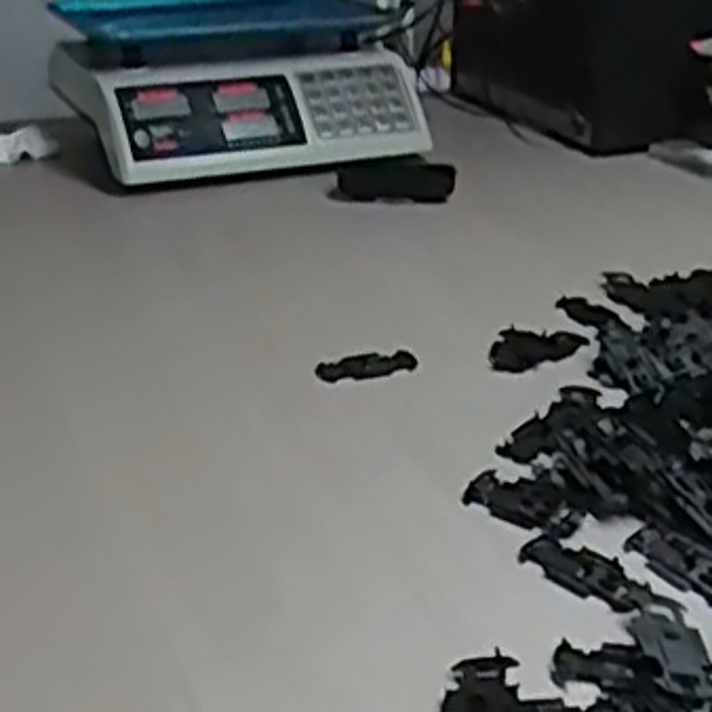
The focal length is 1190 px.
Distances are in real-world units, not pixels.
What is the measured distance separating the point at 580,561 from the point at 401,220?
572 mm

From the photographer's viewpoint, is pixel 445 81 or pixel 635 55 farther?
pixel 445 81

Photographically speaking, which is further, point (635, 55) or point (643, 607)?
point (635, 55)

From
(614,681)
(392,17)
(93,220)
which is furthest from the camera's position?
(392,17)

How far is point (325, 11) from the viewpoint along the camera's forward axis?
129.7cm

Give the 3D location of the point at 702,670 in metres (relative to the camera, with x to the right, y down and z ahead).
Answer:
(0.143, 0.130, 0.487)

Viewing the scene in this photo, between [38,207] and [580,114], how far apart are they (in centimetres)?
57.5

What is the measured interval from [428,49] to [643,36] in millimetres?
295

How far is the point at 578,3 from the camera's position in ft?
4.124

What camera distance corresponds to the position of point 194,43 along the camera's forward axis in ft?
3.879

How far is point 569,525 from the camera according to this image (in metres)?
0.596

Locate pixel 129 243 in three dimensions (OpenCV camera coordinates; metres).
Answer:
(-0.221, -0.110, 1.161)

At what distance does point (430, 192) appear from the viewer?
1.104 meters

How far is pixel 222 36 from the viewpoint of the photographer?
119.3 centimetres

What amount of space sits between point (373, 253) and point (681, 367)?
410mm

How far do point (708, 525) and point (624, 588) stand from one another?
0.066m

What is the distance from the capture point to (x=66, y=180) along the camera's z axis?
1.235m

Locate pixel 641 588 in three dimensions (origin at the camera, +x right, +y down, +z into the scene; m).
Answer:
(0.131, 0.107, 0.544)

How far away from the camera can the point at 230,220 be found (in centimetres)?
117.9

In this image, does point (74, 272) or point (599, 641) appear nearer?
point (599, 641)

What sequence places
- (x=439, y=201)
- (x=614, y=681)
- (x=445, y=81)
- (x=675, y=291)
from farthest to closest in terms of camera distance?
(x=445, y=81) → (x=439, y=201) → (x=675, y=291) → (x=614, y=681)

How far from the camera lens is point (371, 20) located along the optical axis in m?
1.308

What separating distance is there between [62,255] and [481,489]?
2.277 feet
